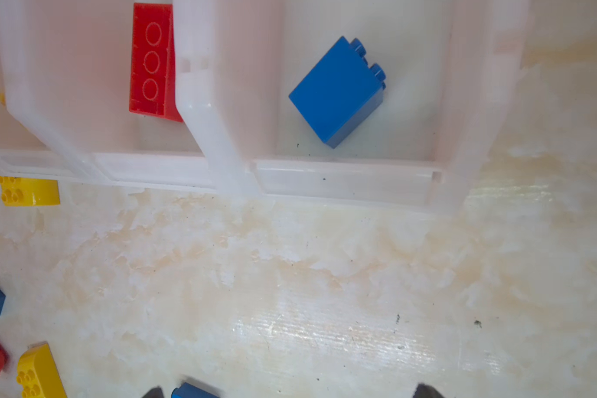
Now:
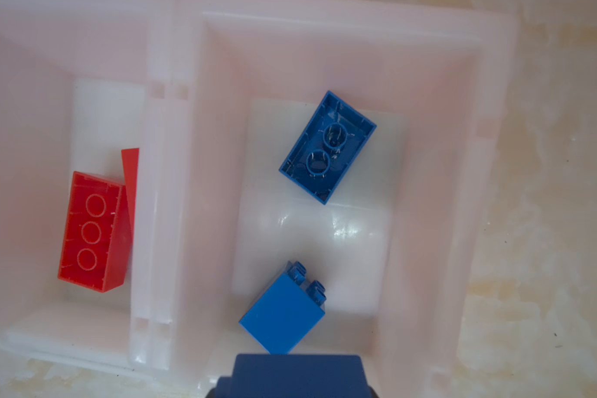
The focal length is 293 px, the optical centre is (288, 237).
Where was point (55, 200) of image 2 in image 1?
[124, 49]
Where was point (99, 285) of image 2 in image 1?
[161, 111]
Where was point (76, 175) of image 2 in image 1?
[136, 6]
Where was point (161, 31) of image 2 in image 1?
out of view
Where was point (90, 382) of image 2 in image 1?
[164, 228]
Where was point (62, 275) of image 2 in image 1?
[132, 108]
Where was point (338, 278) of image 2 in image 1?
[393, 75]
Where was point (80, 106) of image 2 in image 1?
out of view
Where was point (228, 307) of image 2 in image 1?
[278, 130]
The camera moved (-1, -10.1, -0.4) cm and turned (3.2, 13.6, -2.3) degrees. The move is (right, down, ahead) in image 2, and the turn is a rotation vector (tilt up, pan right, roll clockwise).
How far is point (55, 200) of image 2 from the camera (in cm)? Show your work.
In image 1: (124, 49)
Lens distortion: small, but non-square pixels can throw off triangulation
Depth by eye ≈ 19.2 cm
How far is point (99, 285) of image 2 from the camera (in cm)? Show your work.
In image 1: (161, 111)
Lens distortion: small, but non-square pixels can throw off triangulation
Depth by eye ≈ 18.0 cm
